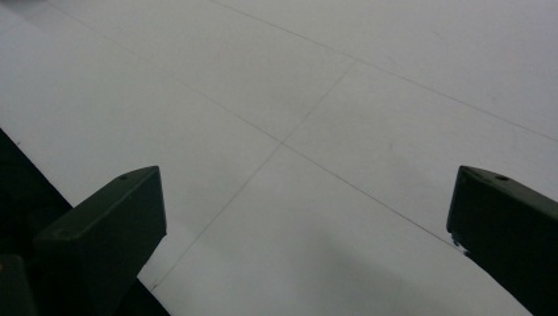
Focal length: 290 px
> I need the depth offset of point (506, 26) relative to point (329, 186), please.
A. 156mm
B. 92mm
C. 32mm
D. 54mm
D
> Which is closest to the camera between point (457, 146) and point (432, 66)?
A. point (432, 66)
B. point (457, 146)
B
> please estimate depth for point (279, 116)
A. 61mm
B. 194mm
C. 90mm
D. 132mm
B
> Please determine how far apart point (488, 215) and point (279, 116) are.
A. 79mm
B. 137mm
B
